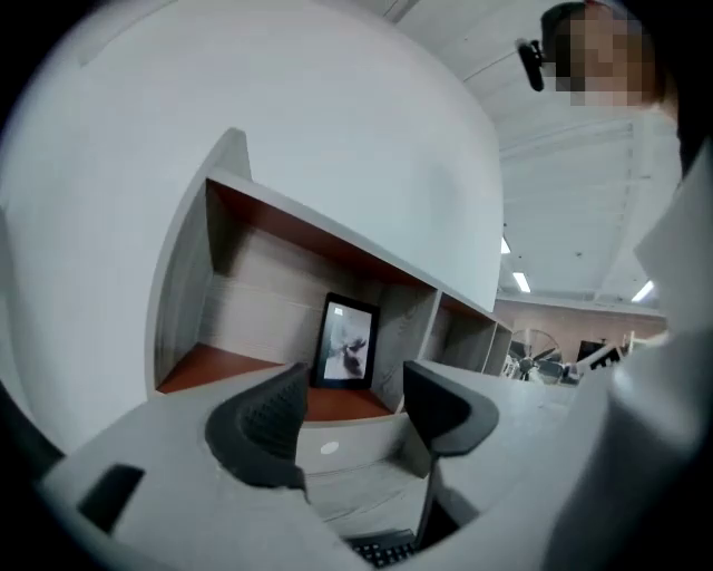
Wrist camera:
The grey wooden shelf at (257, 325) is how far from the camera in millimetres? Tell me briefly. Somewhere near 242 millimeters.
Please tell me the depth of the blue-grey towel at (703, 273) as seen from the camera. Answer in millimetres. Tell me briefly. This image doesn't seem to have a blue-grey towel in it.
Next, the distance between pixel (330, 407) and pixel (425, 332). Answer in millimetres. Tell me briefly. Best guess: 169 millimeters.
